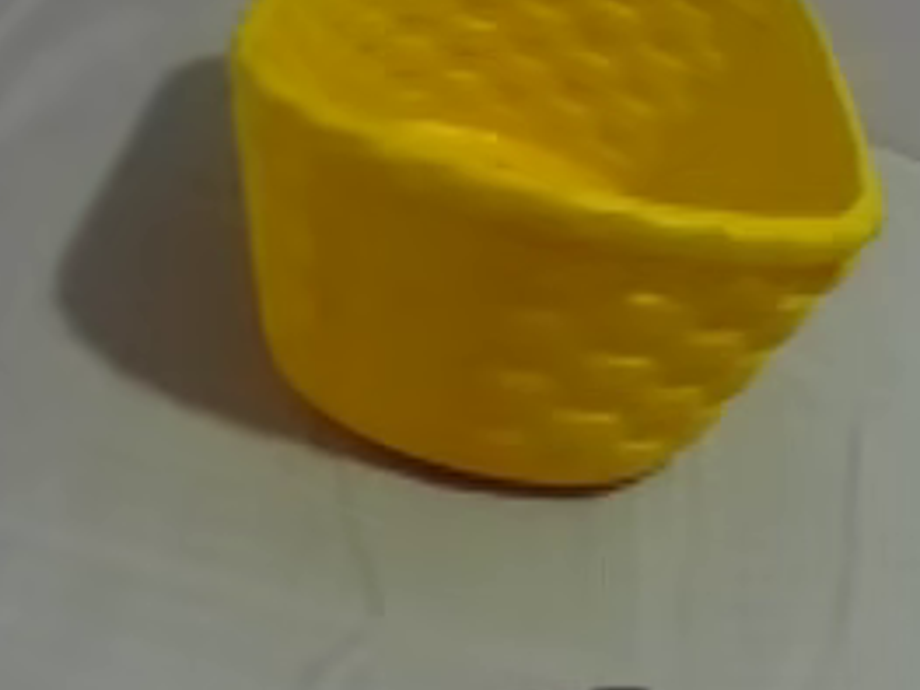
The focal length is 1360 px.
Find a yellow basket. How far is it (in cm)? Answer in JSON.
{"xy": [508, 288], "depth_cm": 35.0}
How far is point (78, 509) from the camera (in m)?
0.365
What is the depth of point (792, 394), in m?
0.515
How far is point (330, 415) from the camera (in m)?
0.409
